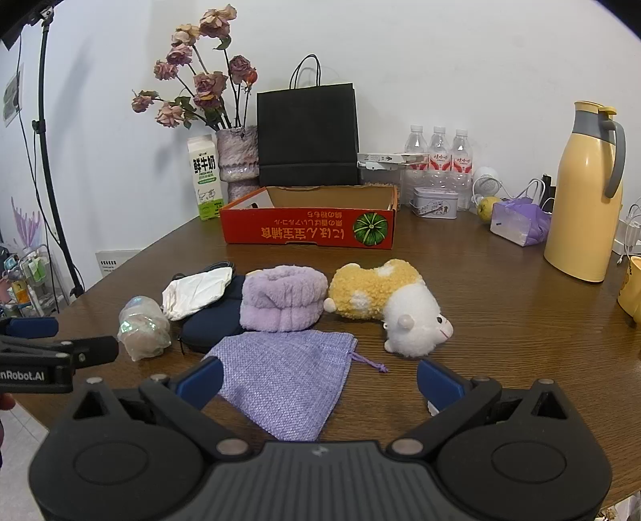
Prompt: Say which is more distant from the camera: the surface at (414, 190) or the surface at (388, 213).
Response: the surface at (414, 190)

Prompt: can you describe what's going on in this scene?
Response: a gripper with dark jaws and blue tips is reaching toward a table with a purple drawstring pouch, a fluffy purple bundle and a yellow and white plush toy on it. behind them are an open red cardboard box, a black paper bag, a vase of dusty pink flowers, some water bottles and a yellow jug. there's a plain white wall at the back.

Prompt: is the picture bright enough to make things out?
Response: yes, it's evenly lit and most things look clear.

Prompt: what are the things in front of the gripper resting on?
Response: a brown wood-look table

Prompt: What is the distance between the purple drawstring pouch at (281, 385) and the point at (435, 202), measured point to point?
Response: 0.605 m

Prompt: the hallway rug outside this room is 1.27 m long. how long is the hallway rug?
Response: the hallway rug is 1.27 m long.

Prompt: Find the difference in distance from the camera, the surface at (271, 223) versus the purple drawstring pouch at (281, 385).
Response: 0.320 m

